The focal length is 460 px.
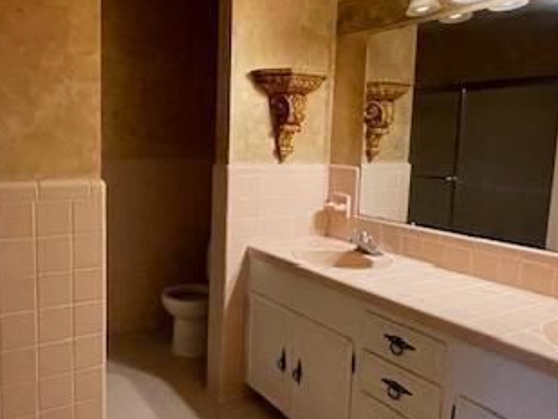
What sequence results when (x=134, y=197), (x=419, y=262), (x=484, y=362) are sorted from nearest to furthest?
1. (x=484, y=362)
2. (x=419, y=262)
3. (x=134, y=197)

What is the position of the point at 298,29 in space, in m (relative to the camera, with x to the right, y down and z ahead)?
(0.07, -0.88, 2.31)

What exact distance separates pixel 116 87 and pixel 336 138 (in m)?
1.41

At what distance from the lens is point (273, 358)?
2199 millimetres

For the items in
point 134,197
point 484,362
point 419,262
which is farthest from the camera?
point 134,197

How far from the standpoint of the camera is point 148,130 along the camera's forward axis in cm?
299

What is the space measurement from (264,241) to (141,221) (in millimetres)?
1102

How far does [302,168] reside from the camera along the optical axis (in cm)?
243

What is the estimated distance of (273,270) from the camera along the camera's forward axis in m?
2.17

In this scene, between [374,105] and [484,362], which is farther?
[374,105]

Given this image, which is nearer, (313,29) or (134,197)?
(313,29)

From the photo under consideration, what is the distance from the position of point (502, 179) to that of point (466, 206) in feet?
0.56

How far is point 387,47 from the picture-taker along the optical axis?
2.34m

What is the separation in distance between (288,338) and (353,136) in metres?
1.04

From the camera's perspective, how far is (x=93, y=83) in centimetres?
122

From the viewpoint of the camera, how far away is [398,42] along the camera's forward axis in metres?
2.30

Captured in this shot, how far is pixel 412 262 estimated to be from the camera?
2164 millimetres

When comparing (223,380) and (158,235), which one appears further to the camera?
(158,235)

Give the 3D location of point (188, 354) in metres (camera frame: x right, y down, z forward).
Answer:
(-0.58, 0.89, 2.81)

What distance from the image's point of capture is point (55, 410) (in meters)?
1.28

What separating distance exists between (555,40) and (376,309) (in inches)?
44.5

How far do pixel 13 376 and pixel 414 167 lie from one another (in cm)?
186

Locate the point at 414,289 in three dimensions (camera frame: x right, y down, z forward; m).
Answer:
(0.44, 0.28, 1.78)
